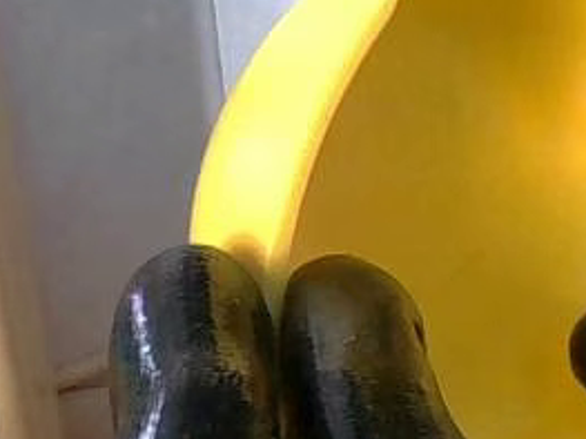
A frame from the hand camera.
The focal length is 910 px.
measured distance the spot at column 165, row 259 to the yellow bowl at column 535, row 123 = 0.108 m.
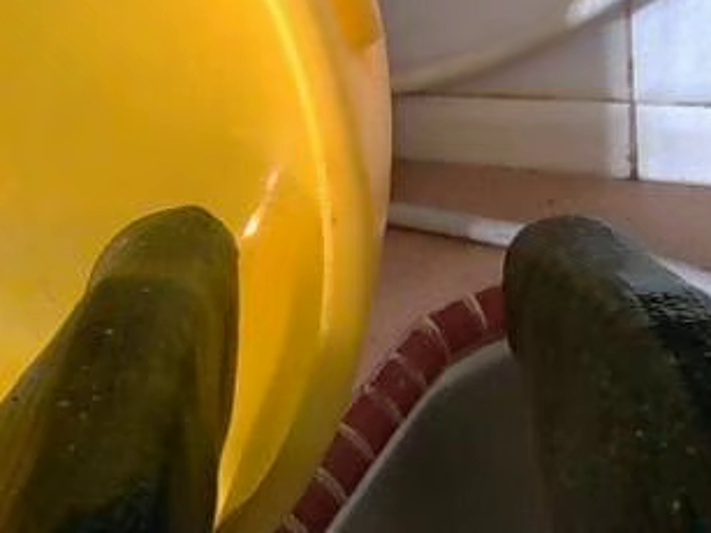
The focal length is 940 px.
measured distance the spot at column 415, row 235 to the spot at column 325, row 395 = 0.303 m.
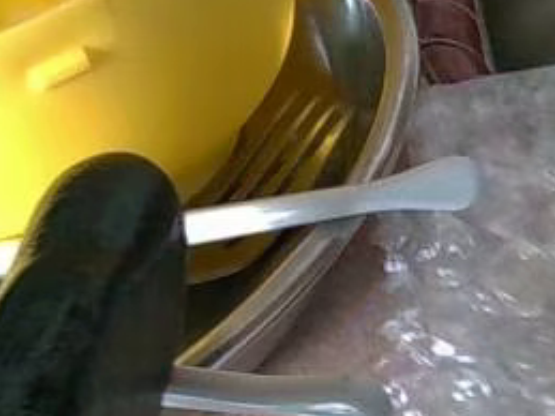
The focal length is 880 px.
measured distance the steel plate at column 365, row 84 to the fork at column 256, row 168 = 0.026 m.
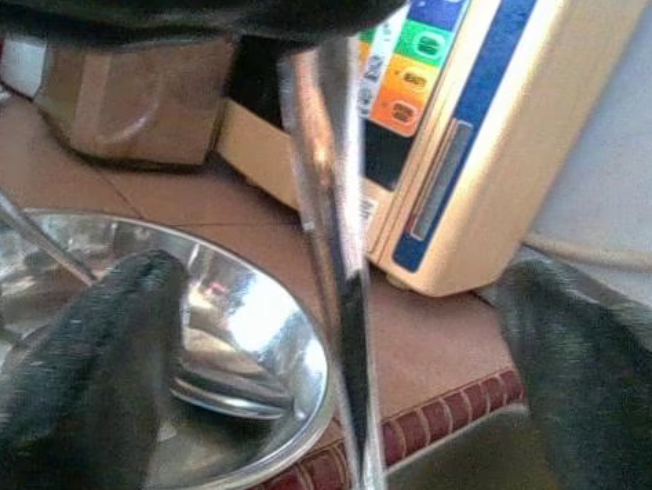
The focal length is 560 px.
measured distance the spot at column 306, row 485 to the spot at column 145, row 204 = 0.217 m.
